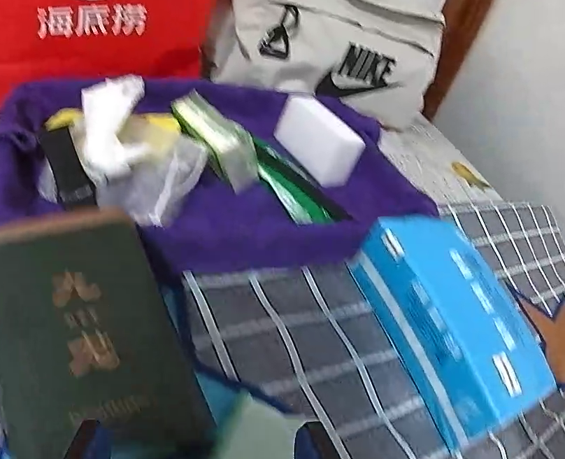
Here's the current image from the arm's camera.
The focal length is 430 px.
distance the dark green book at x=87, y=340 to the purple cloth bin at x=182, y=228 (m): 0.104
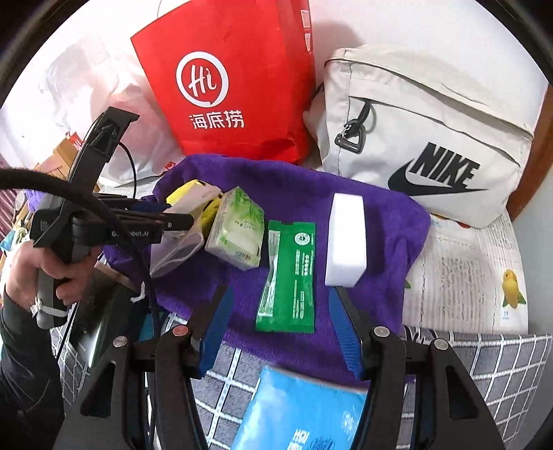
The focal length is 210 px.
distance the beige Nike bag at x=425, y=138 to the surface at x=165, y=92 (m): 0.353
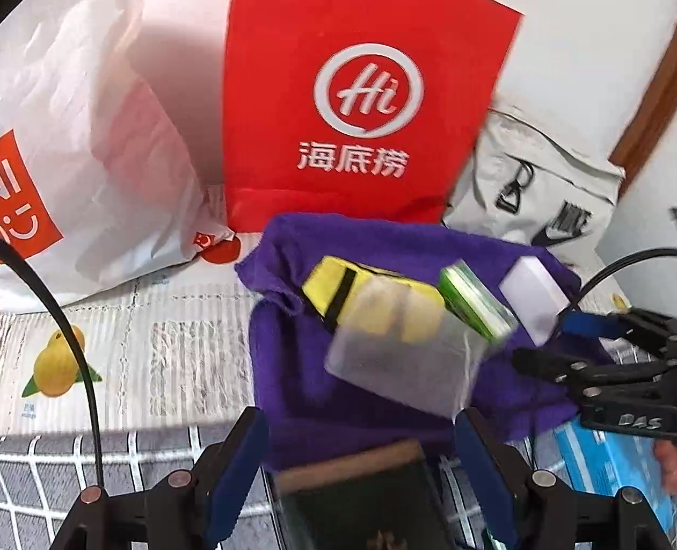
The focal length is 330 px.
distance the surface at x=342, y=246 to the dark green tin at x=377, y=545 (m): 0.246
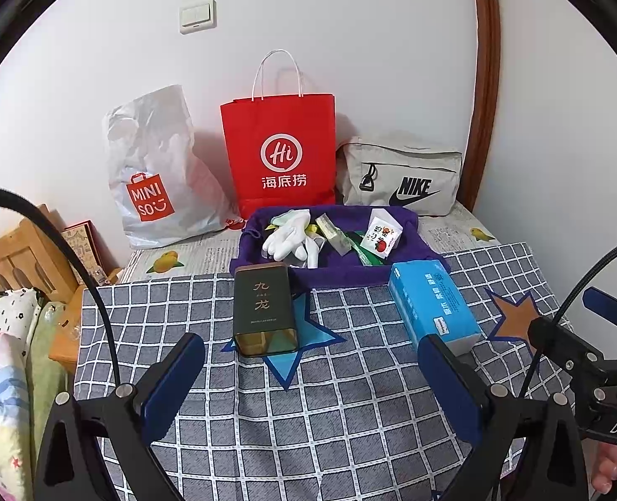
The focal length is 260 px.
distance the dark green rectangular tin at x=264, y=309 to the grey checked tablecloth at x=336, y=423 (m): 0.169
